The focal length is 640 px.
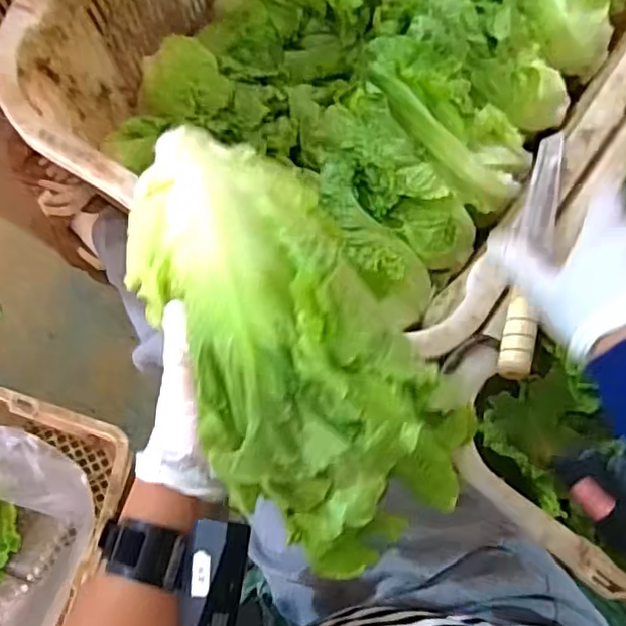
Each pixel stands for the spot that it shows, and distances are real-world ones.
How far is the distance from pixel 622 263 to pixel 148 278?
279 millimetres

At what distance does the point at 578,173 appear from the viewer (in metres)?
0.57

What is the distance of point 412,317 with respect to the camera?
0.69m

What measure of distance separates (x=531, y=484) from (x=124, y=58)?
610 millimetres

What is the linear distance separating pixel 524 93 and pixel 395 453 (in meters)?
0.53

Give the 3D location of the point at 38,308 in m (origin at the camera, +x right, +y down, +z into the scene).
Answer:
(-0.420, 0.001, 0.972)

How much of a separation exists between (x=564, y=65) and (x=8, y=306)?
76.3 cm

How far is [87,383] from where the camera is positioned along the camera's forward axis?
93.0cm

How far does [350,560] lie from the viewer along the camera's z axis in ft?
1.07

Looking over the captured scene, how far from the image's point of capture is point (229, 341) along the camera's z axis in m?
0.32

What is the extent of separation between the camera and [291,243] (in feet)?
1.12

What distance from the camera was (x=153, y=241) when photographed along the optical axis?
0.34 m

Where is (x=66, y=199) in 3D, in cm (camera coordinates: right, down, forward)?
(-30.5, -12.9, 81.3)

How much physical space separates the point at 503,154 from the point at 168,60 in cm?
36.7

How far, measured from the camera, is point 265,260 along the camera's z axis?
0.33 metres

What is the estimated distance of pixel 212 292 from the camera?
32.4 centimetres

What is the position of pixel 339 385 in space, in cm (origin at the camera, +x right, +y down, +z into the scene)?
(1.1, 3.7, 30.4)

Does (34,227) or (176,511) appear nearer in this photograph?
(176,511)

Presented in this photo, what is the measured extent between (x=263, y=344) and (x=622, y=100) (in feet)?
1.39
